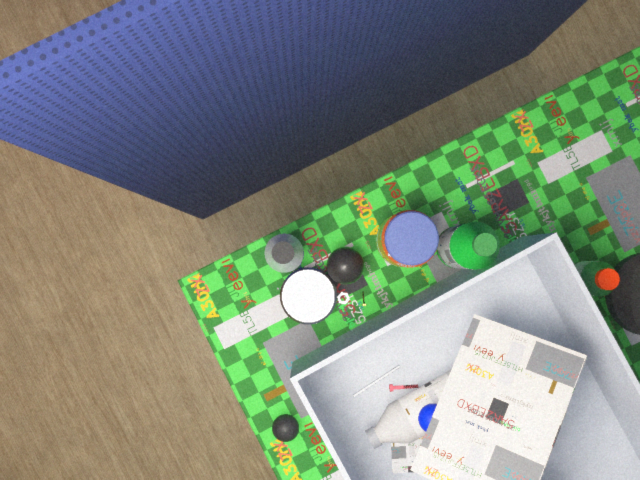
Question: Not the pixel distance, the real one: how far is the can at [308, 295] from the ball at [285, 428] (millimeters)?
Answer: 198 mm

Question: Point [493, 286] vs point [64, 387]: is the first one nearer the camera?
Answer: Yes

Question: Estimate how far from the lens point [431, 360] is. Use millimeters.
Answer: 1195 mm

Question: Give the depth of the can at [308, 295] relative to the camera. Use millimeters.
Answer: 1163 mm

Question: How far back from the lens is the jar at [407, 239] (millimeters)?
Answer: 1090 mm

